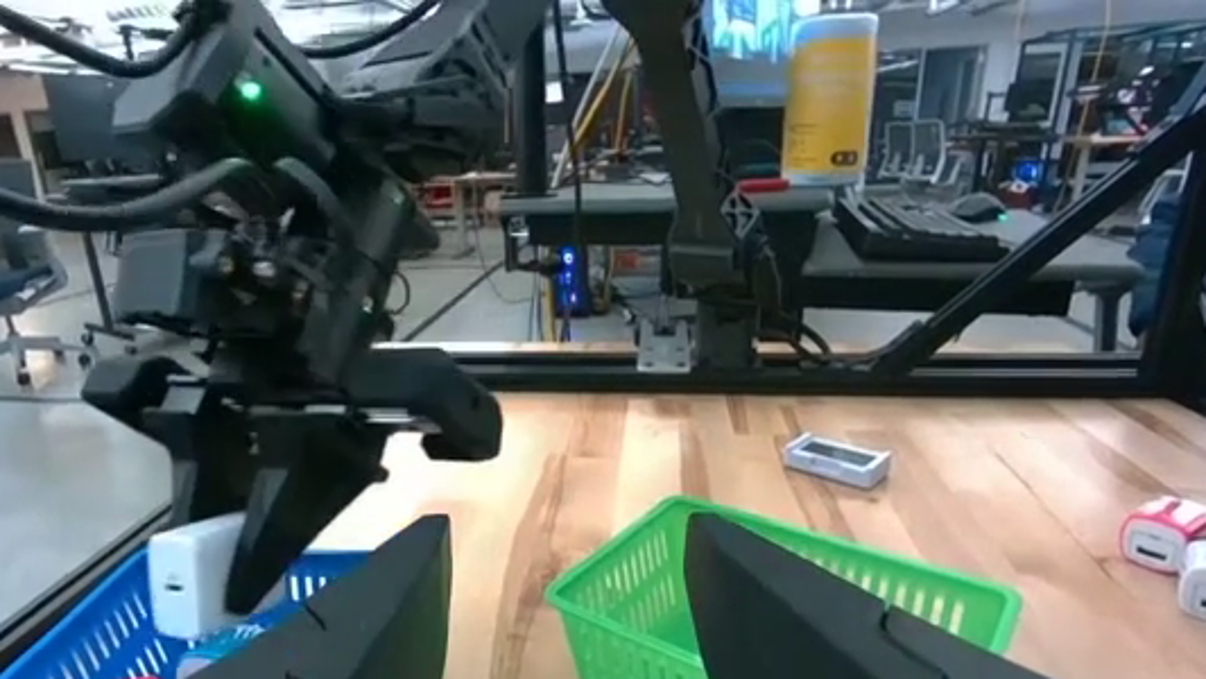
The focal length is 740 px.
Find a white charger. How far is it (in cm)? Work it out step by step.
Location: (193, 551)
Opposite edges: (195, 523), (195, 639)
Size in the image = 639 - 523 = 116 px
True size ≈ 4.2 cm
Depth = focal length × true size / size in the image = 740 × 4.2 / 116 = 26.8 cm
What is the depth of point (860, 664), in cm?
6.4
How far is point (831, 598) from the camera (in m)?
0.076
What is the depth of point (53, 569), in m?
2.091
